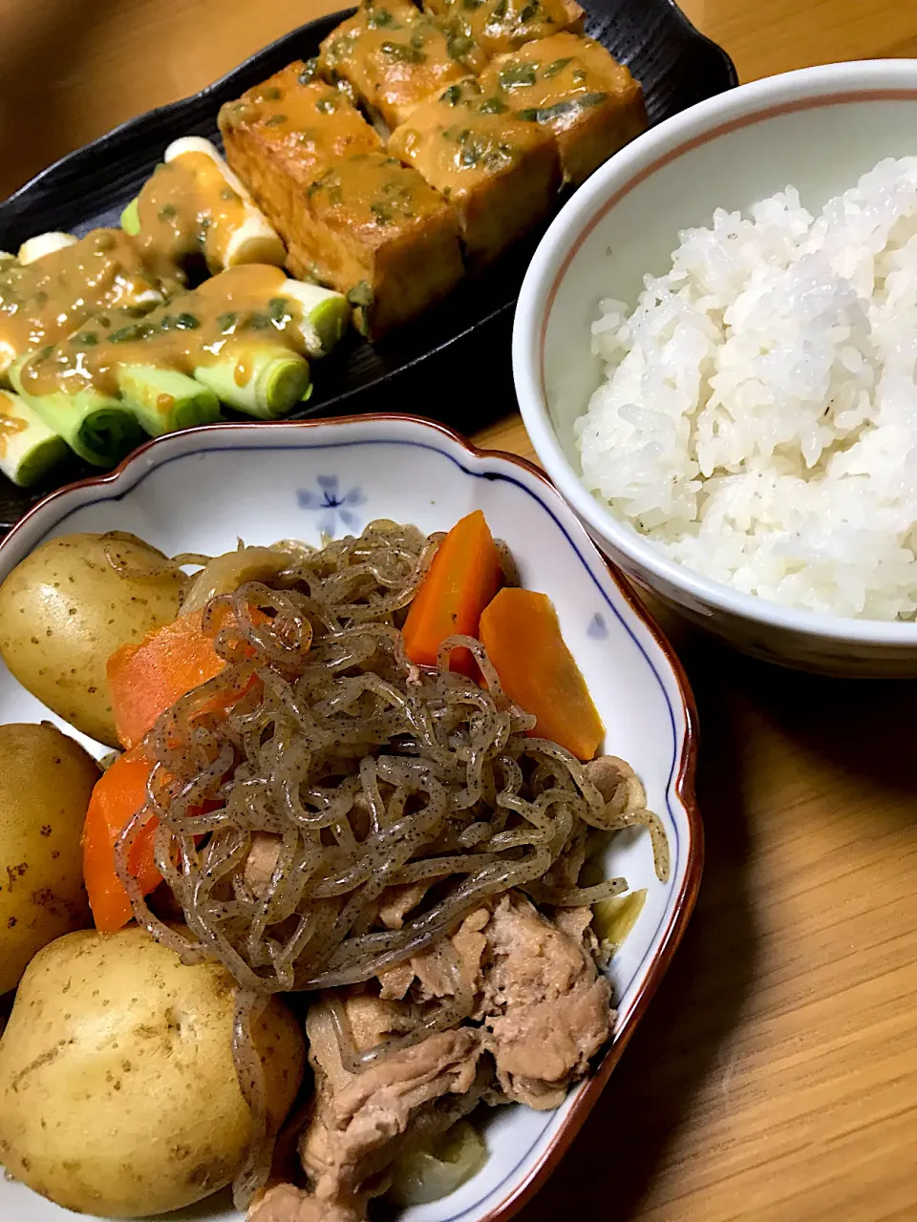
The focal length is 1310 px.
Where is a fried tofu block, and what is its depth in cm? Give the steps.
Position in the image: (481, 165)
Edges: (428, 99), (531, 226)
Span in the image = sqrt((531 - 428)^2 + (226 - 99)^2) = 164 px
Real span ≈ 4.5 cm
Distance from the camera = focal length * real span / span in the image = 1310 * 4.5 / 164 = 35.9 cm
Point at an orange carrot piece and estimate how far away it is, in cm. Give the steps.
Position in the image: (107, 832)
Edges: (109, 930), (126, 751)
Span in the image = sqrt((126 - 109)^2 + (930 - 751)^2) = 180 px
Real span ≈ 3.7 cm
Distance from the camera = focal length * real span / span in the image = 1310 * 3.7 / 180 = 26.9 cm
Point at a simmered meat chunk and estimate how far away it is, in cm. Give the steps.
Position in the image: (522, 994)
Edges: (458, 930), (590, 1057)
Span in the image = sqrt((590 - 458)^2 + (1057 - 930)^2) = 183 px
Real span ≈ 3.4 cm
Distance from the camera = focal length * real span / span in the image = 1310 * 3.4 / 183 = 24.3 cm
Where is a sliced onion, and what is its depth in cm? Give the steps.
Position in the image: (437, 1168)
Edges: (388, 1199), (479, 1138)
Span in the image = sqrt((479 - 388)^2 + (1199 - 1138)^2) = 110 px
Real span ≈ 2.1 cm
Distance from the camera = focal length * real span / span in the image = 1310 * 2.1 / 110 = 25.0 cm
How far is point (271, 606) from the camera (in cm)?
28.7
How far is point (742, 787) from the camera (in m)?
0.275
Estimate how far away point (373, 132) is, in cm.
38.6
